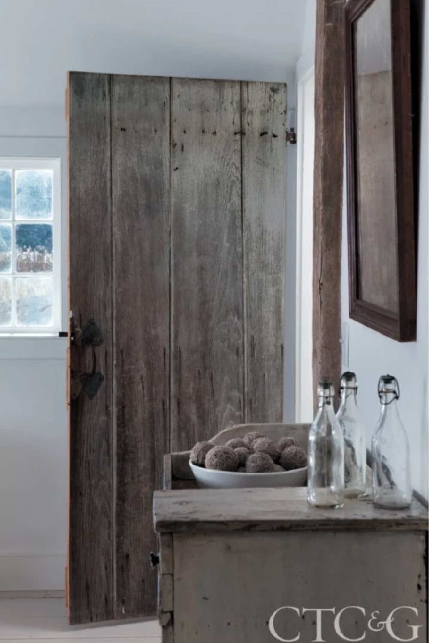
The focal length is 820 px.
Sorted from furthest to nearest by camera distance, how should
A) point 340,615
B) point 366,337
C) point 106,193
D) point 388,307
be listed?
point 106,193 > point 366,337 > point 388,307 > point 340,615

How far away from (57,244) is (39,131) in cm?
44

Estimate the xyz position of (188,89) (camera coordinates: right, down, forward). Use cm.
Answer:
(-9, -81, 286)

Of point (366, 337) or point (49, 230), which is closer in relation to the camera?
point (366, 337)

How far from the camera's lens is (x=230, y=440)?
1.88 meters

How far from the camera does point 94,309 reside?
2834 mm

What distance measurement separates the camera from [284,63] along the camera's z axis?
9.85ft

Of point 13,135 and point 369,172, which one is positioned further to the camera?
point 13,135

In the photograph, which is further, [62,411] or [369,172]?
[62,411]

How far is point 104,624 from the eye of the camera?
286 centimetres

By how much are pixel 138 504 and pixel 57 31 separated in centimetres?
171

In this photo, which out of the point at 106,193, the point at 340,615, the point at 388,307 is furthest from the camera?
the point at 106,193

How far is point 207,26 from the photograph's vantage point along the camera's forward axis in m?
2.92

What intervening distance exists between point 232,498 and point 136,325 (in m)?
1.55

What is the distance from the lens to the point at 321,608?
1252 millimetres

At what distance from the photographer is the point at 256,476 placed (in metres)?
1.52

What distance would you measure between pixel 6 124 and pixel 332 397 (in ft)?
7.26

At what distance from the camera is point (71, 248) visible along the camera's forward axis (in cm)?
282

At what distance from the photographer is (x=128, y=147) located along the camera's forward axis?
2.84m

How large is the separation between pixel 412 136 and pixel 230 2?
171 cm

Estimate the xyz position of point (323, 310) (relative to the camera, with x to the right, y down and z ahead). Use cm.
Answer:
(28, -3, 208)

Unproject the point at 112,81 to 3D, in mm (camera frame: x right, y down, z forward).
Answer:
(-351, -824, 2814)

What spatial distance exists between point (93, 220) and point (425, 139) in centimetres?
168
